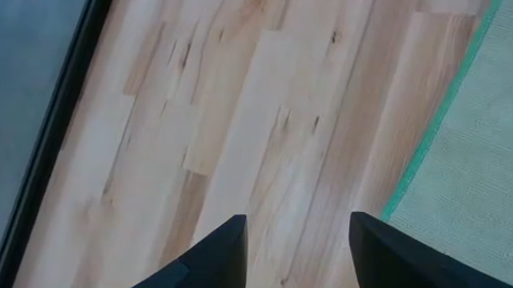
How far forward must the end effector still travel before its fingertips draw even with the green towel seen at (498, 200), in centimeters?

roughly 10.9 centimeters

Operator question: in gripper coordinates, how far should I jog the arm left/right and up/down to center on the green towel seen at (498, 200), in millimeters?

143 millimeters right; 42 millimeters down

